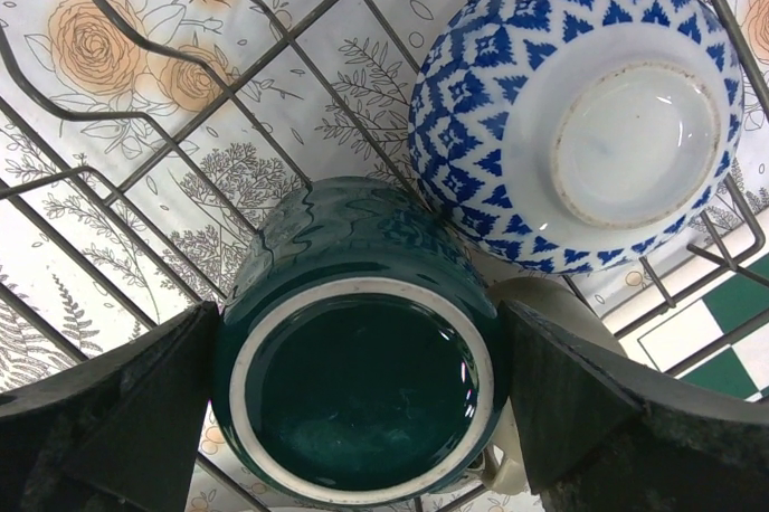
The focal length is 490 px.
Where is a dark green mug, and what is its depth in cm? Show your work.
Position in the image: (362, 378)
Edge pixels: (230, 299), (505, 399)
Span in pixels = √((505 − 230)² + (399 − 299)²) = 293 px
True span ≈ 7.7 cm
Depth = focal length × true span ÷ span in pixels = 490 × 7.7 ÷ 293 = 12.9 cm
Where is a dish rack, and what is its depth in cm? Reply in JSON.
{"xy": [728, 261], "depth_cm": 21.0}
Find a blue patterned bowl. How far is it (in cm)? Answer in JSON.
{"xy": [576, 108], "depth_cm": 13.2}
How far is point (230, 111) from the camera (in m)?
0.207
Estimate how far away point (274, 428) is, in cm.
12.6
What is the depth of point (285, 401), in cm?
12.4
